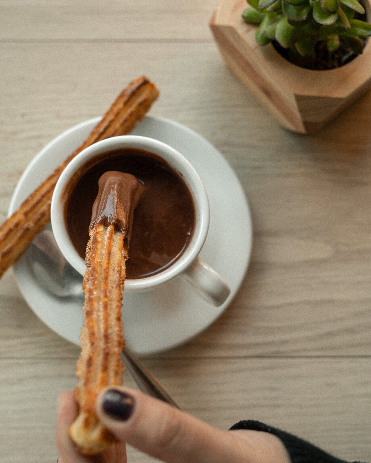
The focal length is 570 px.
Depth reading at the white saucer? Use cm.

35.5 cm.

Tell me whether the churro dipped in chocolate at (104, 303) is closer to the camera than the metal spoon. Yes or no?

Yes

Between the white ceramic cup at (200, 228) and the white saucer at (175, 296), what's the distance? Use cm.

My estimate is 6.5 cm.

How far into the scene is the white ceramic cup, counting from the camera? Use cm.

Somewhere near 30.7 cm.

